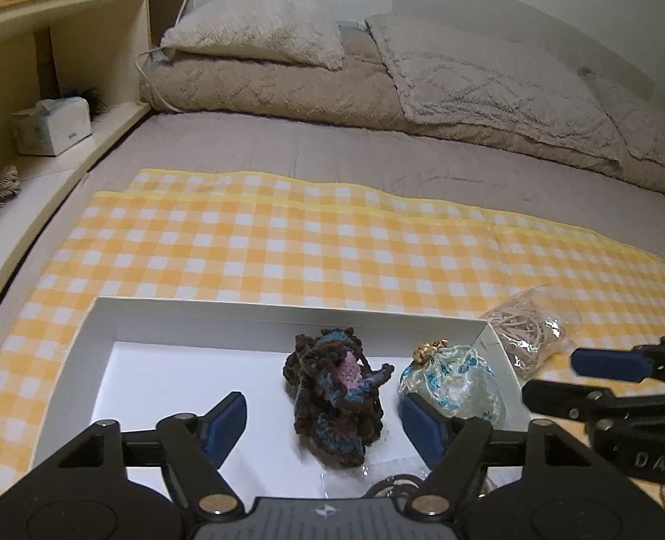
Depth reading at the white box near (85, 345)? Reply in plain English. I'd estimate 201mm.
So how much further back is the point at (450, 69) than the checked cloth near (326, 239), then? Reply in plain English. Close to 283mm.
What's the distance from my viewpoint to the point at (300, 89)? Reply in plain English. Approximately 637mm.
